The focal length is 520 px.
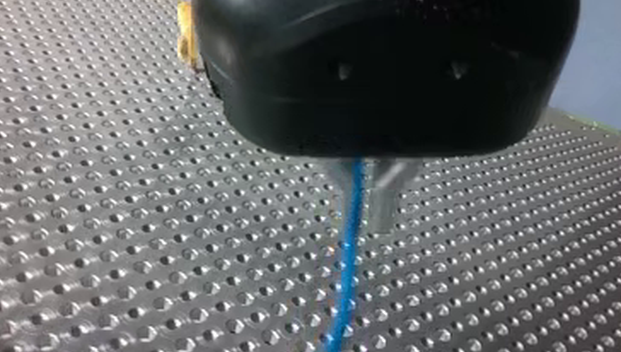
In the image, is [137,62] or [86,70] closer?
[86,70]

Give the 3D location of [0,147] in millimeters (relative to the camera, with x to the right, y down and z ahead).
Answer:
(-203, -18, 349)

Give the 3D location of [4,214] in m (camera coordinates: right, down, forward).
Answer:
(-0.176, 0.022, 0.304)

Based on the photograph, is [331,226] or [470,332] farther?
[331,226]

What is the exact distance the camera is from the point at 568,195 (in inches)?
19.24

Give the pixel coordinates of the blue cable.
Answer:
(347,270)

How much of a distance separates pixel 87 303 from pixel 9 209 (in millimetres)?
84

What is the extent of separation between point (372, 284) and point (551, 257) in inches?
6.57

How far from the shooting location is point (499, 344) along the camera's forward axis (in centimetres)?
31.7

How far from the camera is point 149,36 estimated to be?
528mm

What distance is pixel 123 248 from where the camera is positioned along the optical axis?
0.305 m

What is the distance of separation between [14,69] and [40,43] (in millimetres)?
51

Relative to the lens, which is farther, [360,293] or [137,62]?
[137,62]

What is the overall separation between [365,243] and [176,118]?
18.6 cm

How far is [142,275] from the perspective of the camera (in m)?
0.294

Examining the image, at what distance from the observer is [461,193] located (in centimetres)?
44.2

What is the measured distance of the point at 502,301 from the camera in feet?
1.143

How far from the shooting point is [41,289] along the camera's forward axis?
271 mm
